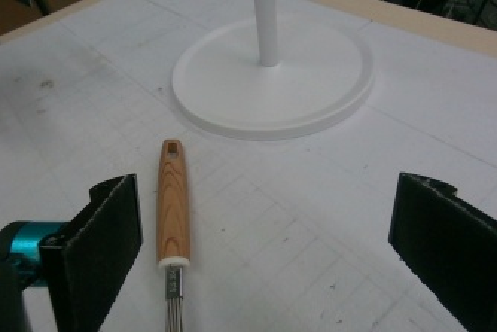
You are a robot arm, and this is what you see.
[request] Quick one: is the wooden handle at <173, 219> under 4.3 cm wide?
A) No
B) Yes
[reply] B) Yes
